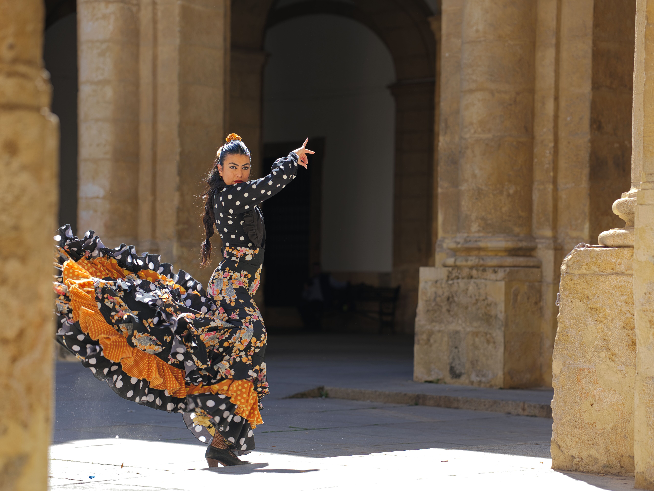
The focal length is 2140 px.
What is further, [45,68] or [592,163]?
[45,68]

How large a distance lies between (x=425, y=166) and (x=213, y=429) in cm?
2667

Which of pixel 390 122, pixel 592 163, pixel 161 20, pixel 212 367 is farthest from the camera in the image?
pixel 390 122

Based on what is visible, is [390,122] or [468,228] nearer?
[468,228]

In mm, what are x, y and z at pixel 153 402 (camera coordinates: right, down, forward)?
(-875, 790, 10763)

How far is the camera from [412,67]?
3752cm

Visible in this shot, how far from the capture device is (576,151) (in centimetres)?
1891

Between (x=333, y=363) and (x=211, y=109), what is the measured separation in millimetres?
3114

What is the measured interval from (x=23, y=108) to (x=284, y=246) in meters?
37.1

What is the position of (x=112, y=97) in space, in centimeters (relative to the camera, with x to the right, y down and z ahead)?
(-233, -161, 2328)

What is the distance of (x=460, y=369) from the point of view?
62.7 ft

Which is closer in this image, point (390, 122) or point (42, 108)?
point (42, 108)

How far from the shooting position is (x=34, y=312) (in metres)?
4.64

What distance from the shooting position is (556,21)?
1911cm

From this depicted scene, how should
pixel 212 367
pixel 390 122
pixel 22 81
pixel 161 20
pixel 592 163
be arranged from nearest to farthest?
pixel 22 81, pixel 212 367, pixel 592 163, pixel 161 20, pixel 390 122

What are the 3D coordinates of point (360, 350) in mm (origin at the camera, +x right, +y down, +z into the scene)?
(451, 1390, 28451)

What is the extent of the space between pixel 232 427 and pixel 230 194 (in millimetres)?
1335

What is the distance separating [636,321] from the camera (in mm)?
9273

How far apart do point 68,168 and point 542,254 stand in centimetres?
2242

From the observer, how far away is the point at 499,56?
63.0 feet

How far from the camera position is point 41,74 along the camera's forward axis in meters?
4.68

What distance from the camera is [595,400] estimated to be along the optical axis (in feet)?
33.3

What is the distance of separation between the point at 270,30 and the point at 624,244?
32.1 meters
